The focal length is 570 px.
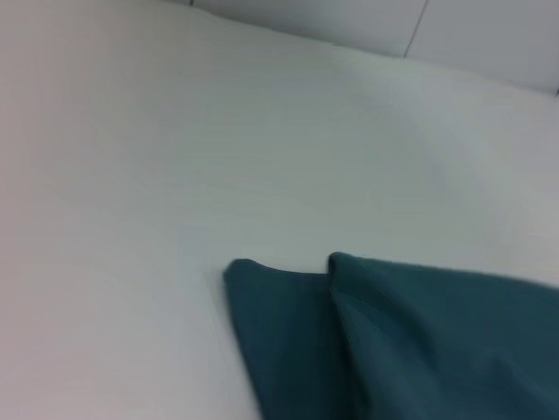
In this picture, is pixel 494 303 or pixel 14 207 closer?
pixel 14 207

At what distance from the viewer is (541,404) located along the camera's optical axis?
34.6 cm

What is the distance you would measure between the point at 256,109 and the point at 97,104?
17.9 cm

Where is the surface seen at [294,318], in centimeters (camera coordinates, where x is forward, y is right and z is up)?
(34.1, 0.9, -6.5)

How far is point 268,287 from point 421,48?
829 millimetres

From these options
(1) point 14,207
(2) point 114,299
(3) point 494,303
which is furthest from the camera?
(3) point 494,303

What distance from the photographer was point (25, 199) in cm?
35.9

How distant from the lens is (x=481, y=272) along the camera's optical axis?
467 mm

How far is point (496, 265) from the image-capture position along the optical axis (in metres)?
0.489

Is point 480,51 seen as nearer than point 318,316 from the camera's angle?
No

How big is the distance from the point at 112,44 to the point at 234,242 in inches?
14.65

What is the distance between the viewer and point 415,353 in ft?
1.086

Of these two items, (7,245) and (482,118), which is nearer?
(7,245)

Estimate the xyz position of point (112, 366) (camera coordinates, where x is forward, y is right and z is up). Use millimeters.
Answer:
(271, -79, -74)

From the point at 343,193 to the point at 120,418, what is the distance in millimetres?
311

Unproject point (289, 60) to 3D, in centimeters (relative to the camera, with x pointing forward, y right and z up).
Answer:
(83.1, 1.5, 21.5)

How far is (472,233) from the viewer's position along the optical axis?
527 mm

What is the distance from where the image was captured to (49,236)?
0.336 m

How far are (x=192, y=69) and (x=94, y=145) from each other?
25.7 centimetres

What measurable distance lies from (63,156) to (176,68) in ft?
0.894

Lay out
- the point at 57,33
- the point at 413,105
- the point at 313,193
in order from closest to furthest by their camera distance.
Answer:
the point at 313,193 → the point at 57,33 → the point at 413,105

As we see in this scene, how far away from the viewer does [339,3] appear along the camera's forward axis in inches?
38.16

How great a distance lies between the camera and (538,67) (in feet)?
3.826
